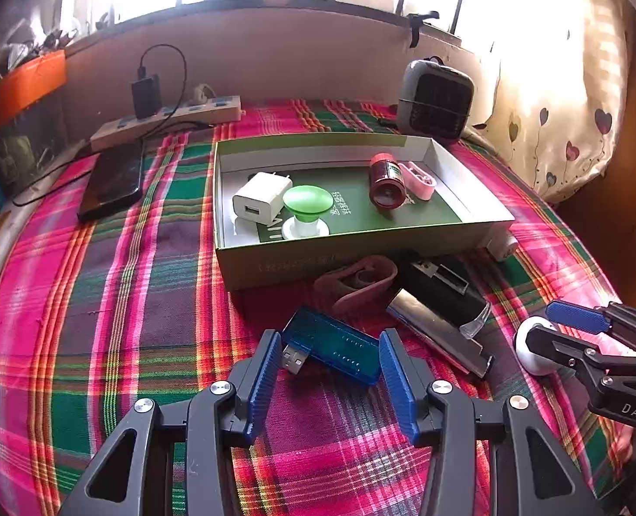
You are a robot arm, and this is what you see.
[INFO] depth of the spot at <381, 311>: 0.159 metres.
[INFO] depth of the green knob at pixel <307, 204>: 0.167 metres.
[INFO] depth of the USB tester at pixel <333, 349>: 0.127 metres.
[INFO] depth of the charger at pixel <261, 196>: 0.185 metres.
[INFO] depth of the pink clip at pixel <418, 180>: 0.239 metres.
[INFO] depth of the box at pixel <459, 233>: 0.179 metres.
